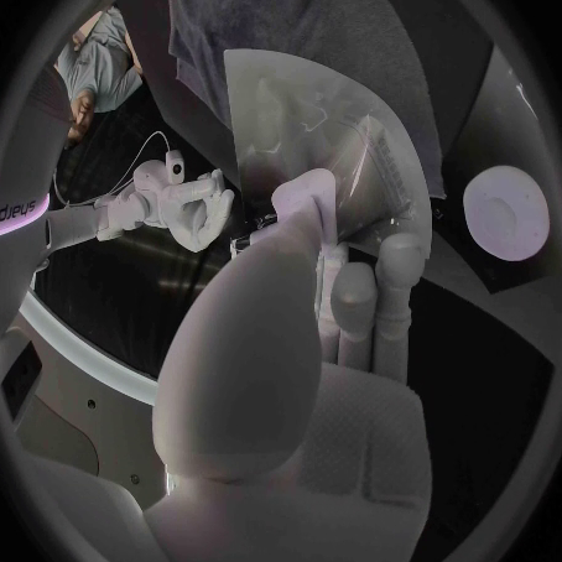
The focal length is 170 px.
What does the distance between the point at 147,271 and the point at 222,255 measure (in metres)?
0.640

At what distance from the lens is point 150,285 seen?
1.117 m

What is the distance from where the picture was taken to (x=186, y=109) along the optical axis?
0.966ft

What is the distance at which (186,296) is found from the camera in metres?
1.326

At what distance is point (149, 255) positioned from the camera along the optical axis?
3.471ft

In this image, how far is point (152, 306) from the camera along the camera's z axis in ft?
3.832

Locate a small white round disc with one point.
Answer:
(508, 209)

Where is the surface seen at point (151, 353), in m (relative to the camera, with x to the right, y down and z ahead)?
(-1.221, 0.555, 1.252)

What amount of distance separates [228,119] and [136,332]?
5.203ft

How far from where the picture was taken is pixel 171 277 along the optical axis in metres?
1.210

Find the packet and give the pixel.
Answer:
(319, 152)

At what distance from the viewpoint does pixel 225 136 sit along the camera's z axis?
1.058 ft

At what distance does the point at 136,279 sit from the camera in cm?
103.6

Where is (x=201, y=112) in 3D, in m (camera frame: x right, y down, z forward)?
(-0.177, -0.301, 0.274)

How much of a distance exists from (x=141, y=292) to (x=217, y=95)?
1.398m
